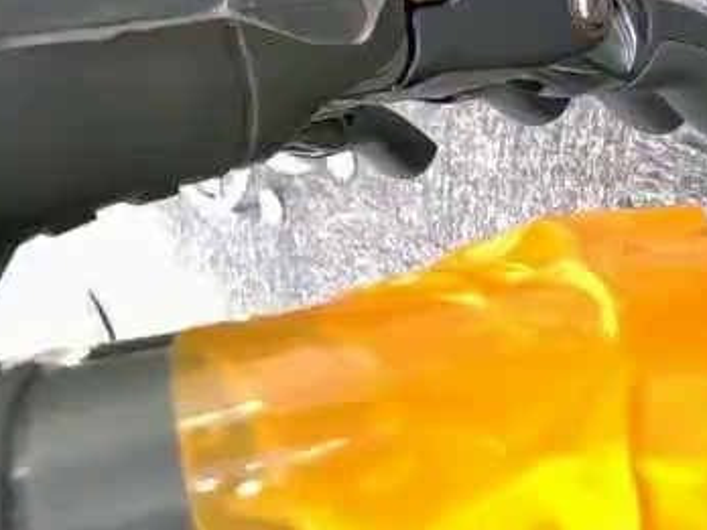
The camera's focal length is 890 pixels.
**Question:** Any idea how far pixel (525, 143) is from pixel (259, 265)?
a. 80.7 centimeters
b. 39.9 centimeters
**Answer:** b

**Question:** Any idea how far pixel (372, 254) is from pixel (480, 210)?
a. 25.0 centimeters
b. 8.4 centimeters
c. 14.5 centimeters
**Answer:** c

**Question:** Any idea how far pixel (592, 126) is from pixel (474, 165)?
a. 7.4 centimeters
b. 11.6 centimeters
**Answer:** b

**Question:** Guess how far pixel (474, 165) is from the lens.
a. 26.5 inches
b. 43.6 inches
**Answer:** a

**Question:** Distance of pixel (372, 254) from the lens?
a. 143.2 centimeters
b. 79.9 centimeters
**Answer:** b

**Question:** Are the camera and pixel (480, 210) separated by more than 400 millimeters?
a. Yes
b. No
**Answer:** a

